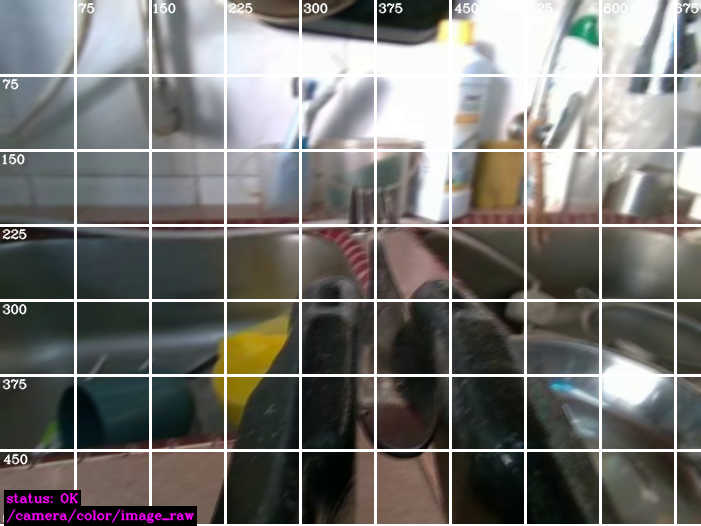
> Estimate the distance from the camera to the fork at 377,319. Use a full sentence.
The depth of the fork at 377,319 is 0.108 meters.
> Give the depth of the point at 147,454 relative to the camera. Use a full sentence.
The distance between the lens and the point at 147,454 is 0.209 meters.
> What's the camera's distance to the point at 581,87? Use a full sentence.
The distance between the lens and the point at 581,87 is 0.557 meters.
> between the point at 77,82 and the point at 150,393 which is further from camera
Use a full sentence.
From the camera's viewpoint, the farther of the point at 77,82 and the point at 150,393 is the point at 77,82.
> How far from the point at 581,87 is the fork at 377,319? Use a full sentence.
The point at 581,87 lies at a distance from the fork at 377,319 of about 0.580 meters.
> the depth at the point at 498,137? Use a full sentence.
In this image, the depth of the point at 498,137 is roughly 0.627 meters.
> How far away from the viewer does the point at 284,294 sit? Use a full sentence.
Seen from the camera, the point at 284,294 lies at a depth of 0.545 meters.
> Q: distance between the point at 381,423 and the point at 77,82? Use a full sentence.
The straight-line distance between the point at 381,423 and the point at 77,82 is 0.557 meters.
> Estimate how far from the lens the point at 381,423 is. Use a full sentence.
The distance between the lens and the point at 381,423 is 0.088 meters.
